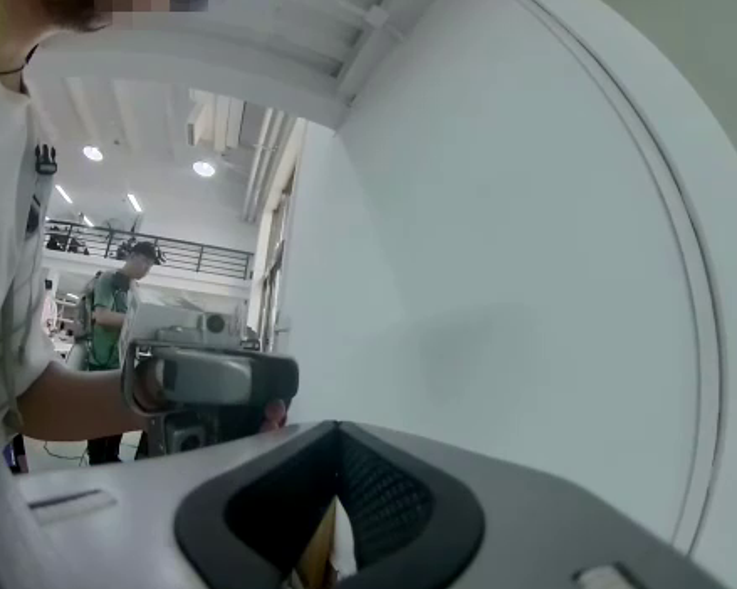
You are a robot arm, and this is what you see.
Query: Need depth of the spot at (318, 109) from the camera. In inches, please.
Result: 51 inches.
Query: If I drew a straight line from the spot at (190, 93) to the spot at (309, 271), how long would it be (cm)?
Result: 463 centimetres.
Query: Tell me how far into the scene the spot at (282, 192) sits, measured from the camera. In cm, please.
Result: 501 centimetres.
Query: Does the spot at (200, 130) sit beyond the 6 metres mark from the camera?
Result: No.
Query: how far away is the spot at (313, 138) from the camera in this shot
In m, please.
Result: 2.17 metres.
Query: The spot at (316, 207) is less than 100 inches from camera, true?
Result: Yes.
